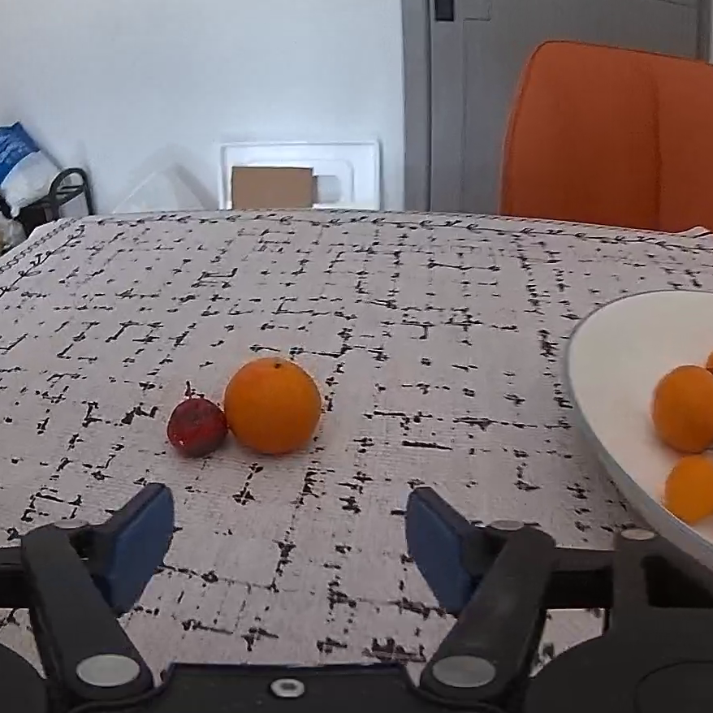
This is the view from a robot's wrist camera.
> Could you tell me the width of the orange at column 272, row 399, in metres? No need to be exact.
Somewhere near 0.04 metres.
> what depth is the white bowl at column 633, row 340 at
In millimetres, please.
Estimated at 266 millimetres.
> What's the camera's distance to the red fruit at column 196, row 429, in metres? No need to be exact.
Approximately 0.25 metres.
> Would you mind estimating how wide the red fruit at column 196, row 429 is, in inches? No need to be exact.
My estimate is 1 inch.
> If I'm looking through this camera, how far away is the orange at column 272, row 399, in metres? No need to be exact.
Its depth is about 0.24 metres.
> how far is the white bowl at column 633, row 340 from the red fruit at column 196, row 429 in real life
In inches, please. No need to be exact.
It's about 8 inches.
